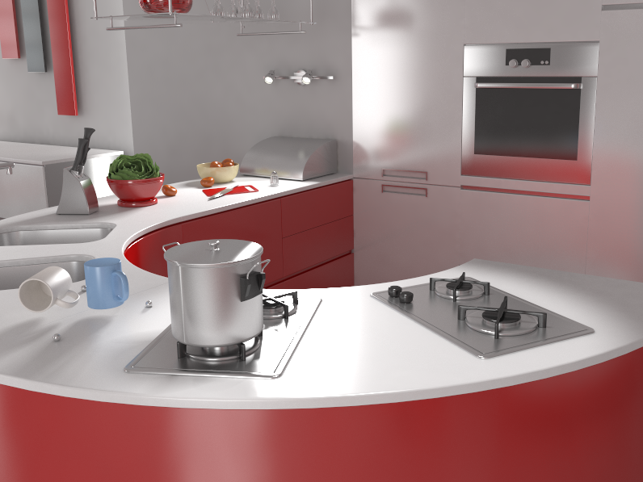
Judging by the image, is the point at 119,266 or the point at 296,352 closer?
the point at 296,352

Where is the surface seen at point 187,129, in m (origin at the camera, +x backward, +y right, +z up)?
(-4.29, -0.80, 0.66)

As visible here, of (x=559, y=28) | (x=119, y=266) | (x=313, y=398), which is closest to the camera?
(x=313, y=398)

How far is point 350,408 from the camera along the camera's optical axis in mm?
1236

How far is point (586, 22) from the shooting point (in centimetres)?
286

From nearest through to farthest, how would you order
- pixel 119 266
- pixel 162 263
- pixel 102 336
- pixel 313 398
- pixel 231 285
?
pixel 313 398 < pixel 231 285 < pixel 102 336 < pixel 119 266 < pixel 162 263

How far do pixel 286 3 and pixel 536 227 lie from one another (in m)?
1.72

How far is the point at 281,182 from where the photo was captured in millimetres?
3473

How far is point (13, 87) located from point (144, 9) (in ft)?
10.3

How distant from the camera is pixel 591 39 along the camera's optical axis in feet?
9.40

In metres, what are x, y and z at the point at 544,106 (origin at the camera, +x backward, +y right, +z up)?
(-3.03, 0.96, 0.58)

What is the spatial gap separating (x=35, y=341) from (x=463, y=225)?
2.27 metres

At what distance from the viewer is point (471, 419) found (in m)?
1.28

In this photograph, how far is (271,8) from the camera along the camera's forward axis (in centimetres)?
339

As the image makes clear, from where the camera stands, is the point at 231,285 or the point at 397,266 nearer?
the point at 231,285

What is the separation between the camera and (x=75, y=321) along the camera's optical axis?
1.62 m

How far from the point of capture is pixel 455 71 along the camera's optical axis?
127 inches

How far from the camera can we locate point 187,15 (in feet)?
9.18

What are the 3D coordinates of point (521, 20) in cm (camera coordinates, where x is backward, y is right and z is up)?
(-301, 86, 95)

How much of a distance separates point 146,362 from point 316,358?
1.05ft

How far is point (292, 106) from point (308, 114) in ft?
0.35

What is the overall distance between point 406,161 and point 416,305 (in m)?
1.91
